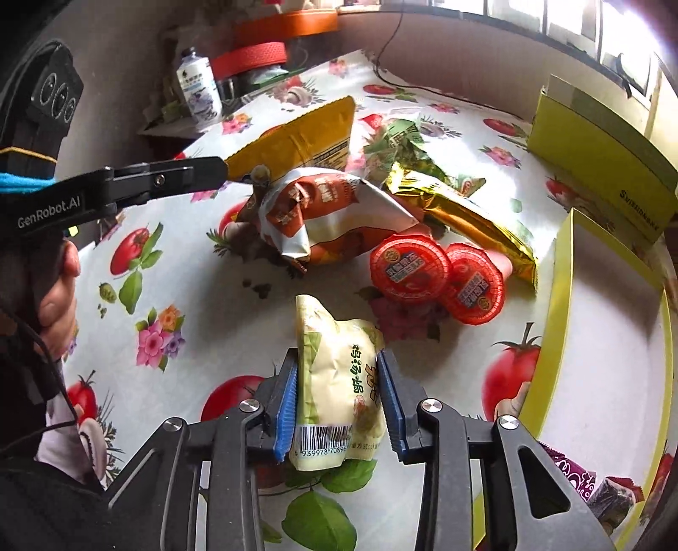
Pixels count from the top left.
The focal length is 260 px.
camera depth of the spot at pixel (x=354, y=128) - 0.30 m
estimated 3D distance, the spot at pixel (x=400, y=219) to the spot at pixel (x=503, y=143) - 0.29 m
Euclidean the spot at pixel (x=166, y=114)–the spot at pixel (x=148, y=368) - 0.75 m
